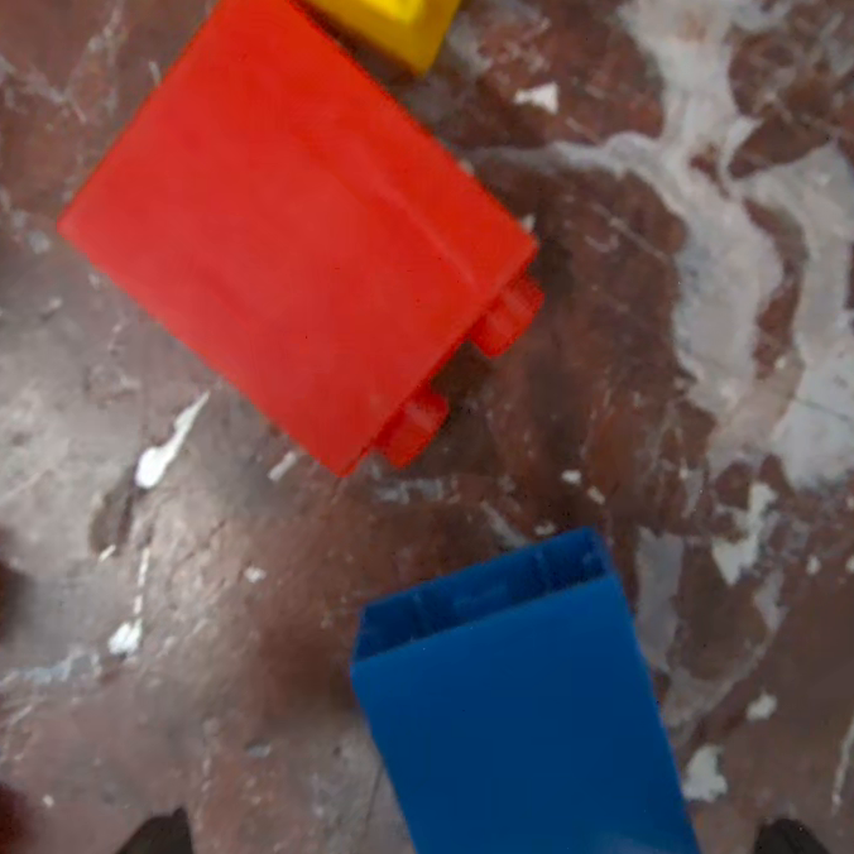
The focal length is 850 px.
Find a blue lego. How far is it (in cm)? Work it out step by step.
Position in the image: (526, 745)
Edges: (396, 798), (657, 704)
Size in pixels = √((657 - 396)² + (798 - 704)²) = 277 px
True size ≈ 3.1 cm
Depth = focal length · true size / size in pixels = 850 · 3.1 / 277 = 9.5 cm
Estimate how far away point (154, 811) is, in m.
0.115
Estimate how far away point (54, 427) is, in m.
0.105
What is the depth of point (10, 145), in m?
0.099
